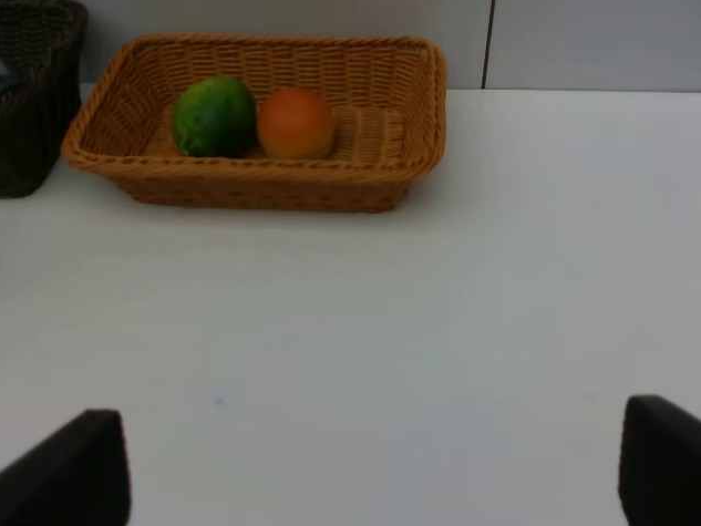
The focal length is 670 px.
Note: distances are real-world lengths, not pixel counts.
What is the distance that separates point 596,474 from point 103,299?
13.93 inches

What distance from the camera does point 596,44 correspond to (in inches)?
24.06

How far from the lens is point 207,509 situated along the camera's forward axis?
391mm

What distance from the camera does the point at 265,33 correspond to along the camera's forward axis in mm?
629

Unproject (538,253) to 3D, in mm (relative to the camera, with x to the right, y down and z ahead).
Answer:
(143, -8, 513)

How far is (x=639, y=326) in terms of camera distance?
465 mm

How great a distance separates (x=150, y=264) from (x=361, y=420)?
21.2 cm

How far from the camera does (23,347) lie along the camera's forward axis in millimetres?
473

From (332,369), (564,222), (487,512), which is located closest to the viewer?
(487,512)

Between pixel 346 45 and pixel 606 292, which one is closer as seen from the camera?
pixel 606 292

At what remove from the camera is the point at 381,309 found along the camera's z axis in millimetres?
483

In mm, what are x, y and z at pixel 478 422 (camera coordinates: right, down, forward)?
(80, 99, 420)

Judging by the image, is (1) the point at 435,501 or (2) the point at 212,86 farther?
(2) the point at 212,86

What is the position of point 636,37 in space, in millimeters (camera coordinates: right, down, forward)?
(253, -200, 602)

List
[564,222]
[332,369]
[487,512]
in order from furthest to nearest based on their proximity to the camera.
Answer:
[564,222]
[332,369]
[487,512]

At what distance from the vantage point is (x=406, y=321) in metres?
0.475

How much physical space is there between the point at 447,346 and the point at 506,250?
102 millimetres

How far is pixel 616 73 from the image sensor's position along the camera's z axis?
24.88 inches

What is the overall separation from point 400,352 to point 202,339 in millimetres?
138

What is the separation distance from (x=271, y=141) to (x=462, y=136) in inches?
6.87

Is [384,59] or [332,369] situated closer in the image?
[332,369]

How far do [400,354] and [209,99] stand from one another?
0.264 m

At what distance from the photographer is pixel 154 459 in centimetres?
41.3
